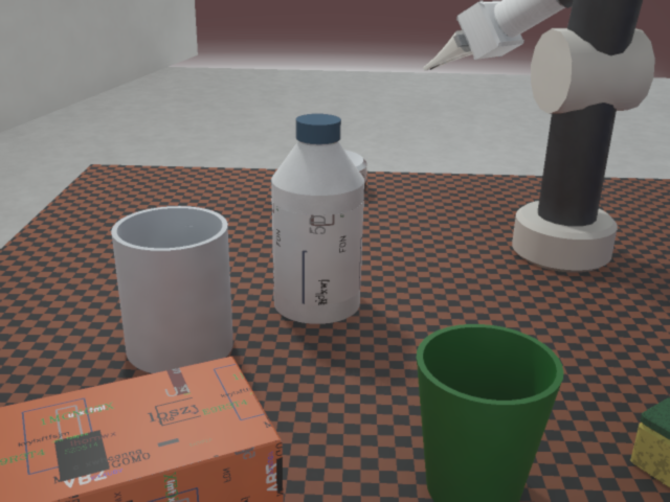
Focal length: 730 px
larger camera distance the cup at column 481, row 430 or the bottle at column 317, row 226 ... the bottle
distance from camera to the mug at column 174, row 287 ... 426 mm
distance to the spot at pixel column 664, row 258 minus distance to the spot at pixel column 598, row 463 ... 235 mm
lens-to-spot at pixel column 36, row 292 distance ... 546 mm
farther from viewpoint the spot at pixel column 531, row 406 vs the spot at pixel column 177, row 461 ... the spot at pixel column 531, row 406
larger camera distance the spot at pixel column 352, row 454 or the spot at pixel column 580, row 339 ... the spot at pixel column 580, row 339
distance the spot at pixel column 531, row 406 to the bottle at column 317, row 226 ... 212 mm
